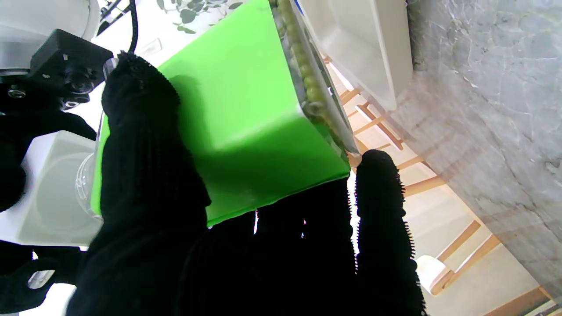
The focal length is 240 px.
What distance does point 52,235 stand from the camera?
0.426 ft

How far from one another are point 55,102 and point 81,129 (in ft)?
0.091

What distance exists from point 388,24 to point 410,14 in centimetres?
4.0

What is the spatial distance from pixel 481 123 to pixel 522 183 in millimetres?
72

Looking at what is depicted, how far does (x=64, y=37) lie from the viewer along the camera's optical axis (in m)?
0.158

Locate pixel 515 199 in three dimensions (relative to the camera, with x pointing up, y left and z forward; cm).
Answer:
(-4.3, -26.8, 26.3)

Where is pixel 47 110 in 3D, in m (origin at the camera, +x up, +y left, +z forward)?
(0.041, 0.183, 0.190)

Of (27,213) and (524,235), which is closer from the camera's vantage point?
(27,213)

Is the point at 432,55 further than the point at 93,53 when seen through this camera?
Yes

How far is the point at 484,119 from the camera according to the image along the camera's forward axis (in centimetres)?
22.9

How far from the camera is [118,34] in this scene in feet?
3.403

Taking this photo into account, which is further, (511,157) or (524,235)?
(524,235)

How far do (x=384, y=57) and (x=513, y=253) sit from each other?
364 millimetres

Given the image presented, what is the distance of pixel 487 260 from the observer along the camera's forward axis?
1.190ft

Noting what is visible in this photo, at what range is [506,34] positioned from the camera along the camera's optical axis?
0.509 ft

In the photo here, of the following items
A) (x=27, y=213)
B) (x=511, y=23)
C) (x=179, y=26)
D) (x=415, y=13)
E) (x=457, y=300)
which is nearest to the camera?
(x=27, y=213)

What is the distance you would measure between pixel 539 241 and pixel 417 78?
23.4 centimetres

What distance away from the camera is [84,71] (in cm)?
17.5

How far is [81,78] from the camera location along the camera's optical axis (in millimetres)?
177

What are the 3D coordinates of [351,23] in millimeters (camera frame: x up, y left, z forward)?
(207, -116, 360)

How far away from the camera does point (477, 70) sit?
0.198 m

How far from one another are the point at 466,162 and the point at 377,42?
0.652ft

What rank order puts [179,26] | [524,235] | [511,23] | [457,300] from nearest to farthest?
[511,23] < [524,235] < [457,300] < [179,26]
